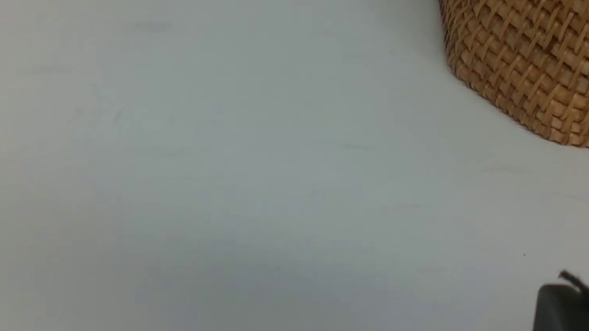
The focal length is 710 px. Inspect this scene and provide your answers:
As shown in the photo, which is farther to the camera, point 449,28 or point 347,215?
point 449,28

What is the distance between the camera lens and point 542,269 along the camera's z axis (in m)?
0.266

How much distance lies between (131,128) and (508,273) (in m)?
0.153

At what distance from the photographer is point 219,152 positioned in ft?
0.911

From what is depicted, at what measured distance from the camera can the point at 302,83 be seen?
0.315 metres

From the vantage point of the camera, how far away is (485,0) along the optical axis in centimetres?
31.6

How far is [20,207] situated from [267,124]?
0.099 m

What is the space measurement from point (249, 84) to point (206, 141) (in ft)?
0.134

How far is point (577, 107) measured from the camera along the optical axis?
0.302 metres

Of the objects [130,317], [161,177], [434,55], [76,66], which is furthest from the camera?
[434,55]

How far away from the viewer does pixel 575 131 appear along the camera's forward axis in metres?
0.311

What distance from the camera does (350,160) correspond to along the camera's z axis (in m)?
0.288

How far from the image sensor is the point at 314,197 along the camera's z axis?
27.0 centimetres

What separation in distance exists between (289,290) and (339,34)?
0.152 m

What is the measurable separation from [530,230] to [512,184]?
0.078 feet

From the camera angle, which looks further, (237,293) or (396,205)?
(396,205)

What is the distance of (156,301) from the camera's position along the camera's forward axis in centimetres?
22.9

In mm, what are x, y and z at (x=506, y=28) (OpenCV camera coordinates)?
(93, -60, 308)

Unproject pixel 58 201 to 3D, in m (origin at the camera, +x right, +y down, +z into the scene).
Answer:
(-0.081, 0.012, 0.249)

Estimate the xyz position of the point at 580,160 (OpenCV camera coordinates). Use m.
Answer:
(0.128, -0.002, 0.314)

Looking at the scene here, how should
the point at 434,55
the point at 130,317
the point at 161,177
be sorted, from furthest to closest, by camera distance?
the point at 434,55
the point at 161,177
the point at 130,317

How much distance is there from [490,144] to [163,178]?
143 millimetres

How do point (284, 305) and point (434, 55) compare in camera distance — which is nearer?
point (284, 305)
